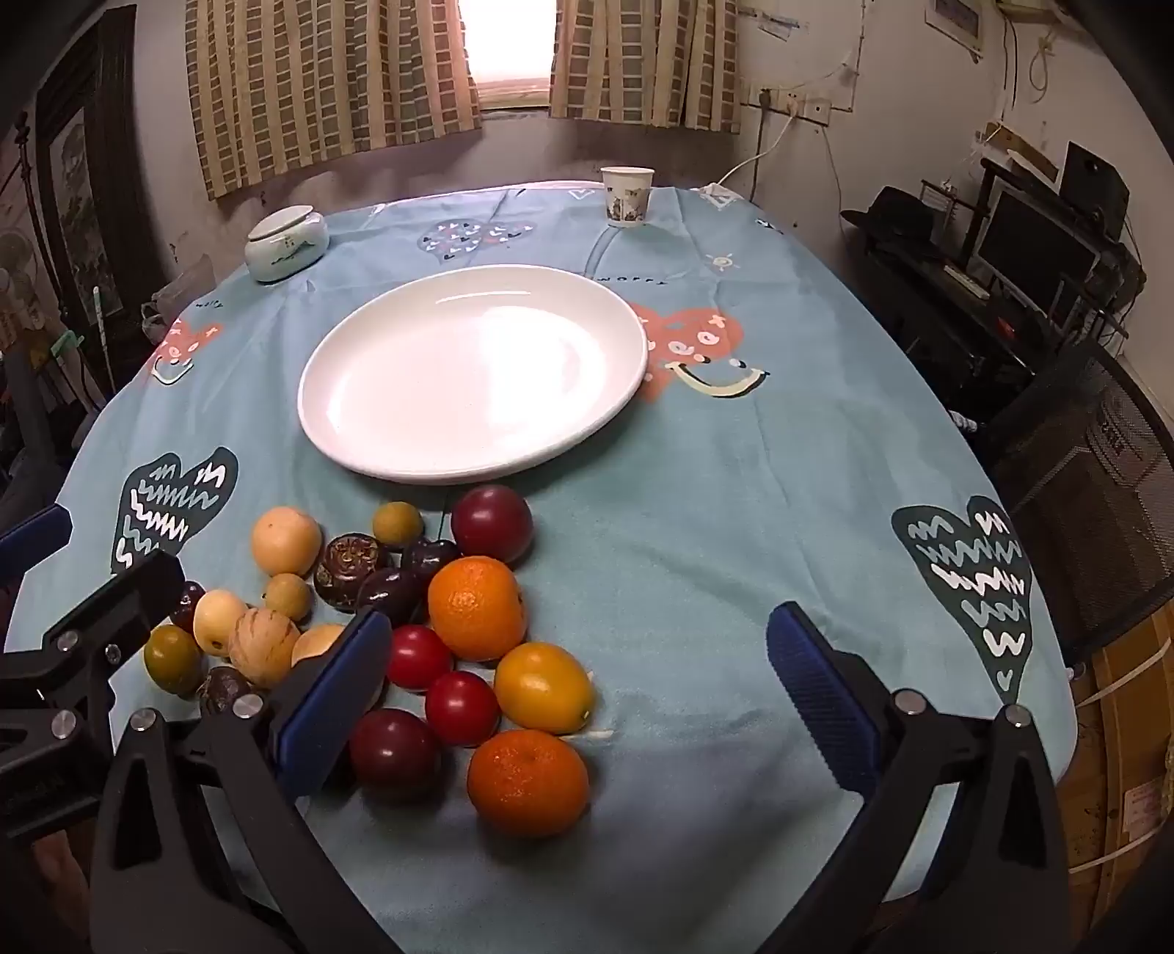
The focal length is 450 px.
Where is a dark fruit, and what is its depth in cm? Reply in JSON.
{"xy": [491, 518], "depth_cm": 21.1}
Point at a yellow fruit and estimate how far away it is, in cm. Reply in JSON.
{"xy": [544, 690], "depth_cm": 16.0}
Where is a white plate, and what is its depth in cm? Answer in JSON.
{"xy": [458, 376], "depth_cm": 32.2}
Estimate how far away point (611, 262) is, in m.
0.460
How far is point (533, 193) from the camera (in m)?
0.638
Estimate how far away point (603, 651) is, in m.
0.199
